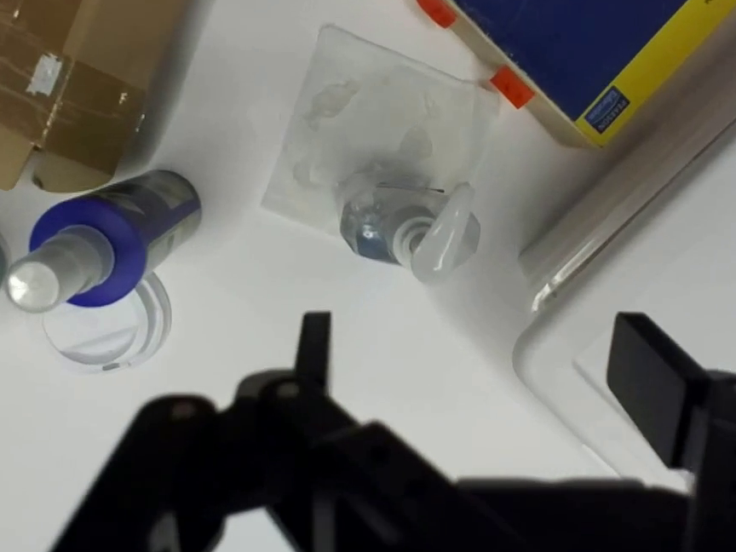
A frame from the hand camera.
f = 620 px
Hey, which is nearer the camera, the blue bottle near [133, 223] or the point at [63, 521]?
the blue bottle near [133, 223]
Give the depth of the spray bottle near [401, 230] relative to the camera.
approx. 28.1 centimeters
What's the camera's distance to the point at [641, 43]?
approx. 36.5 centimeters
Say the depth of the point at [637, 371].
approx. 15.1 centimeters
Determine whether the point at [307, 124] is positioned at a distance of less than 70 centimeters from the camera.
yes
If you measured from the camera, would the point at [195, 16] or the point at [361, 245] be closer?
the point at [361, 245]
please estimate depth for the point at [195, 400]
approx. 11.5 centimeters
